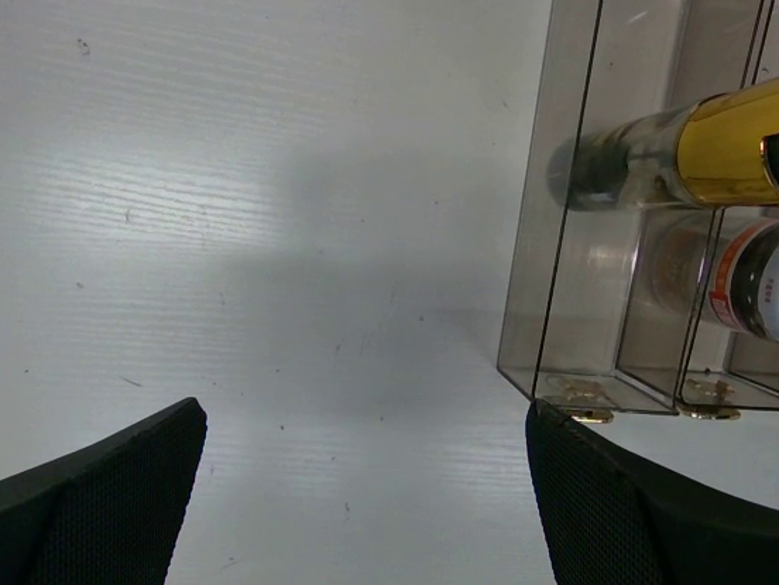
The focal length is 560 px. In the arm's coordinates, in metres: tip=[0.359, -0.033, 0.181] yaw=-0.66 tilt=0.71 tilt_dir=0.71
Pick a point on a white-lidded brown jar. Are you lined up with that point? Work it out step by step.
White-lidded brown jar: at (771, 286)
Spot straight below the gripper: (323, 318)
Offset right in the picture: about 0.198 m
Offset up in the picture: about 0.026 m
Picture right, in the arm's axes = (cos(yaw), sin(yaw)) = (cos(-0.66), sin(-0.66)) = (0.790, -0.613)
Picture up, in the arm's axes = (-sin(yaw), cos(yaw)) = (0.613, 0.790)
Move = offset right * picture right + offset up * picture up = 0.198 * (0.790, -0.613) + 0.026 * (0.613, 0.790) = (0.172, -0.101) m
New position = tip + move = (0.359, -0.033) + (0.172, -0.101) = (0.531, -0.134) m
Distance to move = sqrt(0.172^2 + (-0.101)^2) = 0.199 m
Lined up (within 0.02 m)? 0.199 >= 0.02, so no
